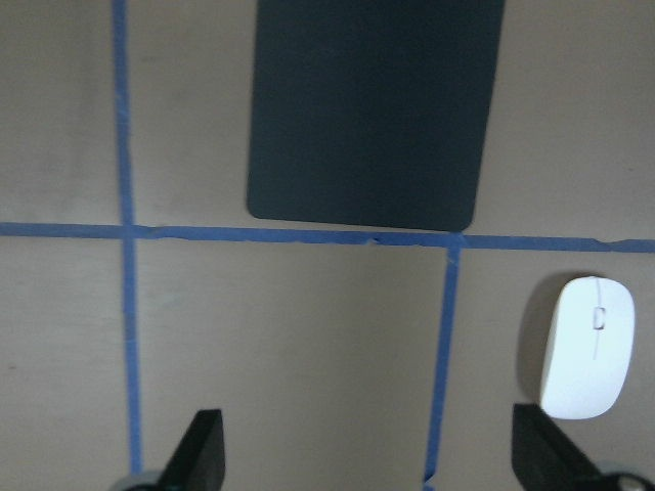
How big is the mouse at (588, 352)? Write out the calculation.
Real span ≈ 10.8 cm
Endpoints: (577, 418), (601, 277)
Apparent span = √((601 − 577)² + (418 − 277)²) = 143 px
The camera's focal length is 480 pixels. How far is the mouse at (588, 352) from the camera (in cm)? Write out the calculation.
Distance from the camera = focal length × real span ÷ apparent span = 480 × 10.8 ÷ 143 = 36.3 cm
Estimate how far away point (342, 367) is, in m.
0.367
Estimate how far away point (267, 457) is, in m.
0.383
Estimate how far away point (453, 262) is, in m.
0.349
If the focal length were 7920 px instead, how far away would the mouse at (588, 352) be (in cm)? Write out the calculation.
Distance from the camera = focal length × real span ÷ apparent span = 7920 × 10.8 ÷ 143 = 598.2 cm
